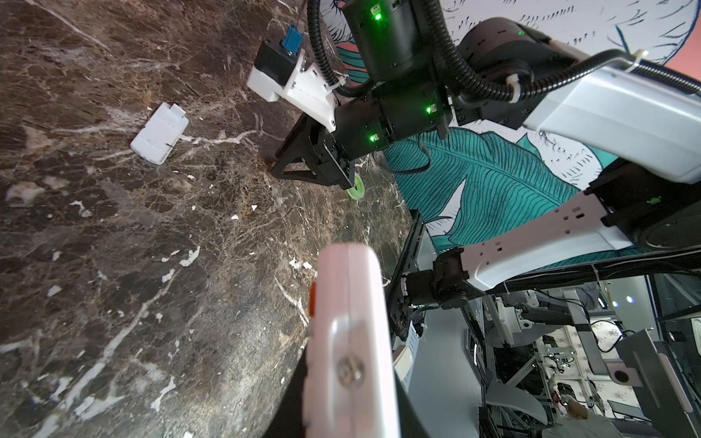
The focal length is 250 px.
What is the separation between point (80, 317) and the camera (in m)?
0.155

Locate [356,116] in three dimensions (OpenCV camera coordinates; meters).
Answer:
(0.014, -0.089, 0.248)

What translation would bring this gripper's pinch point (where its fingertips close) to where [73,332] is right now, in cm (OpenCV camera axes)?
(-16.5, 1.9, 5.7)

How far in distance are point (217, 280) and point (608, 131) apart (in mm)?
370

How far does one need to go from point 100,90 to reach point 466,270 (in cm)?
49.8

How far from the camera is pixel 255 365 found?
234mm

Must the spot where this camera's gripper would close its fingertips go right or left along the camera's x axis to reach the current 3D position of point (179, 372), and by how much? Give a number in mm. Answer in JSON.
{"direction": "left", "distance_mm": 124}

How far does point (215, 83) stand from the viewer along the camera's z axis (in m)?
0.290

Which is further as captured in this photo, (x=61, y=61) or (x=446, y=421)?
(x=446, y=421)

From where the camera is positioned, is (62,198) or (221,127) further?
(221,127)

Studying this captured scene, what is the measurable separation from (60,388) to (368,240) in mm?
398

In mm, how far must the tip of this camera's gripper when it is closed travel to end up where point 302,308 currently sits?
219

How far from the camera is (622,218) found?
0.277 m

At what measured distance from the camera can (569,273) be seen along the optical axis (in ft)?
1.974

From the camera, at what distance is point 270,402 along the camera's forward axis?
0.773 ft

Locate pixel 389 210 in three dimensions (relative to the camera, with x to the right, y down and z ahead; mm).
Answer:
(110, -1, 590)

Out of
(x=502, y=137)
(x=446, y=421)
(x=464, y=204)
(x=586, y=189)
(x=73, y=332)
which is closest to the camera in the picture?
(x=73, y=332)

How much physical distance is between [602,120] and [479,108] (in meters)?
0.107

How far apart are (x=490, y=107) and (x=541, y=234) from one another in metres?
0.240

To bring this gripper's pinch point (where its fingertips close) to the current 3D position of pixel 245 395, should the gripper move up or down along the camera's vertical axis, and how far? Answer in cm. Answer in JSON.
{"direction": "down", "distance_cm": 10.3}

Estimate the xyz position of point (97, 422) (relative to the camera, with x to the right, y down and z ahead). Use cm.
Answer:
(-14.9, 12.0, 14.9)

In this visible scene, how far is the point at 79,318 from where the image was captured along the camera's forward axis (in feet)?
0.507

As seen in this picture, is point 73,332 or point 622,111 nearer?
point 73,332

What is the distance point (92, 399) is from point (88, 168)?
0.143 meters

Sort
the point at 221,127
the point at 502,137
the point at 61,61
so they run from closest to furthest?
1. the point at 61,61
2. the point at 221,127
3. the point at 502,137

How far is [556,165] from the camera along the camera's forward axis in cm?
58.9

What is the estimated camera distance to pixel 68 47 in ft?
0.617
